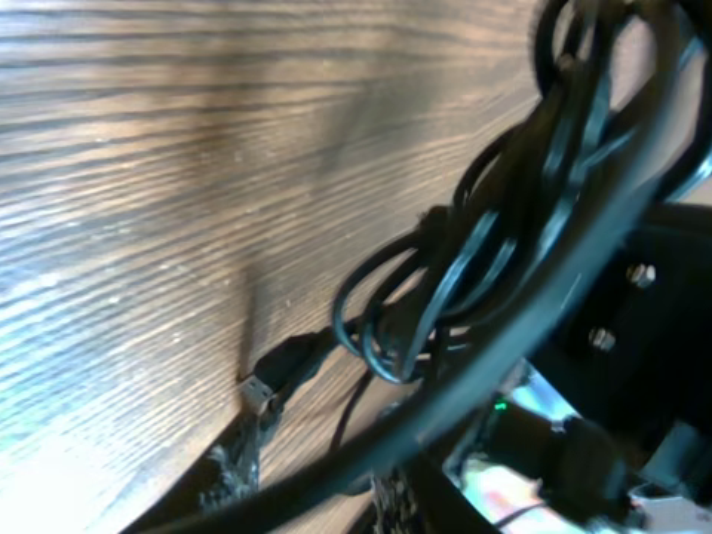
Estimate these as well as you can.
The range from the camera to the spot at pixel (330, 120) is 7 inches.
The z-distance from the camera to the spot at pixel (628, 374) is 5 inches.
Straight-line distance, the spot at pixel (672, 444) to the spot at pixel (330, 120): 6 inches.
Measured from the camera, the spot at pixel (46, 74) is 4 inches away.
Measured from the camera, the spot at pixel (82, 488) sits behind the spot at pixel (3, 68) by 2 inches.
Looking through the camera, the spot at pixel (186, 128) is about 5 inches away.
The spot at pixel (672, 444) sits 5 inches from the camera.
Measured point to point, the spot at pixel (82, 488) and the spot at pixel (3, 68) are 5 inches apart.
